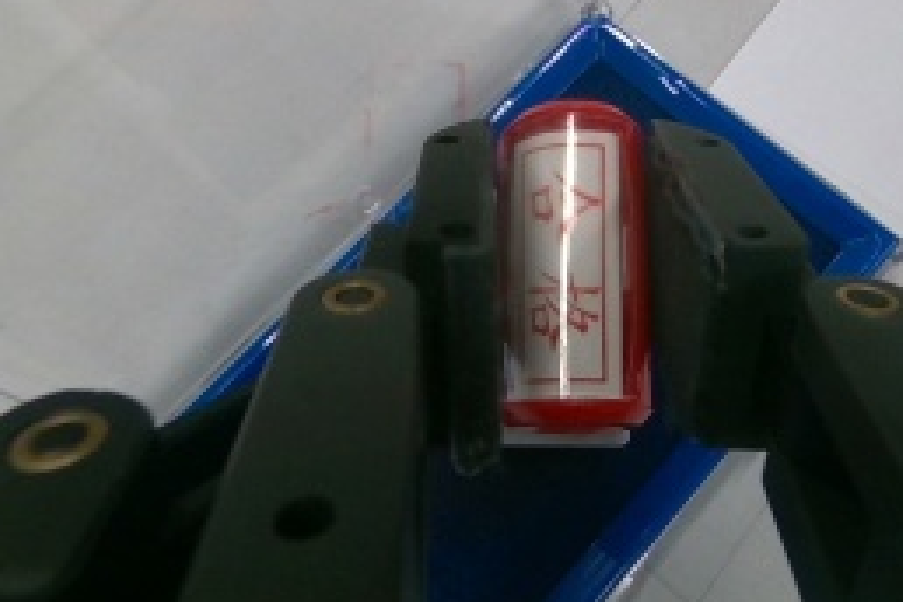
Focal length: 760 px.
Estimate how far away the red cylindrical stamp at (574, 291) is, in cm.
10.9
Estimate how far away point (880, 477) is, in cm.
6.1
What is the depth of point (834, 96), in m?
0.180
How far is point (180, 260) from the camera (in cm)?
17.6
